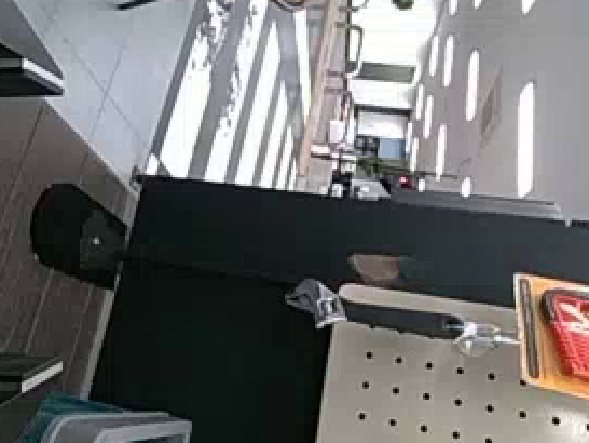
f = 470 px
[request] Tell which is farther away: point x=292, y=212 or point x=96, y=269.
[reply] point x=292, y=212
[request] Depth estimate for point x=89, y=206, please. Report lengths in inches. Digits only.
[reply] 17
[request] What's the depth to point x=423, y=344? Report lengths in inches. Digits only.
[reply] 18
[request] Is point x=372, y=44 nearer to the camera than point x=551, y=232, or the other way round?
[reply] point x=551, y=232
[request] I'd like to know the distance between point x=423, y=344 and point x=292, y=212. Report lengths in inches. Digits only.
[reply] 8
